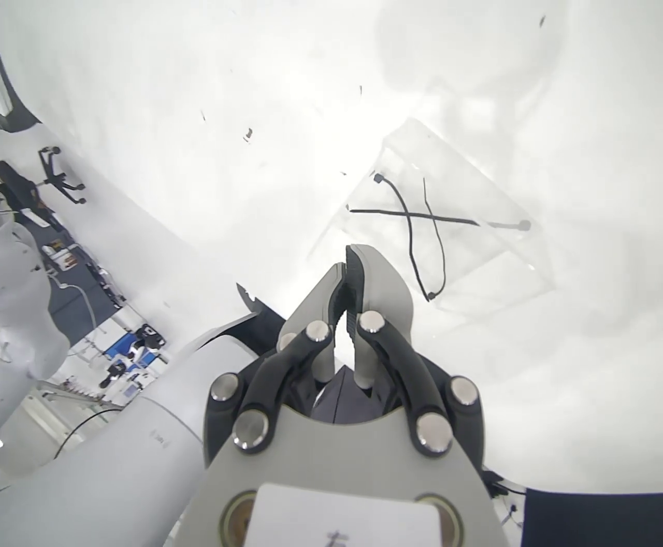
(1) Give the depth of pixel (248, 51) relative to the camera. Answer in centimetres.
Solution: 13.9 cm.
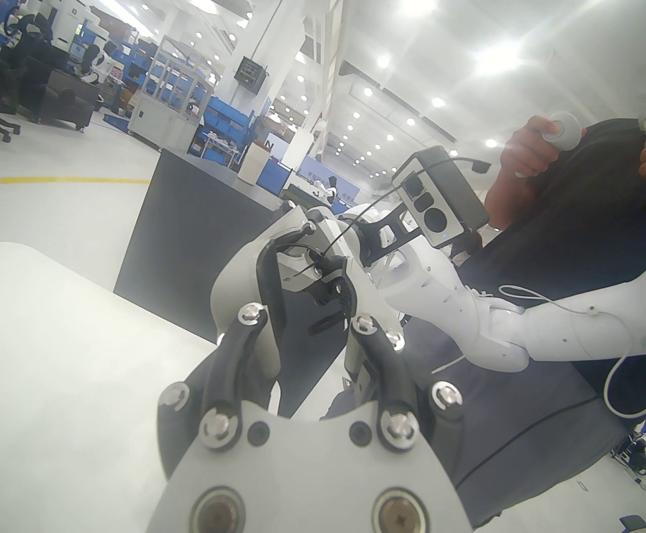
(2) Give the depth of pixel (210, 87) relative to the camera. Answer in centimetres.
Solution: 481.5 cm.
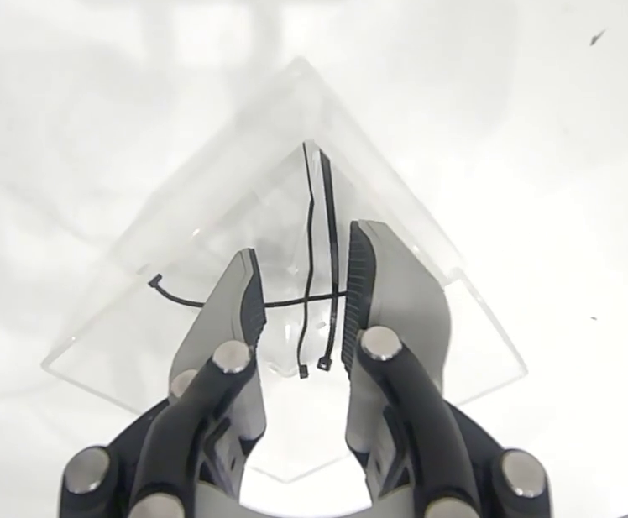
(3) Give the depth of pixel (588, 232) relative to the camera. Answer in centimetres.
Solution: 13.8 cm.
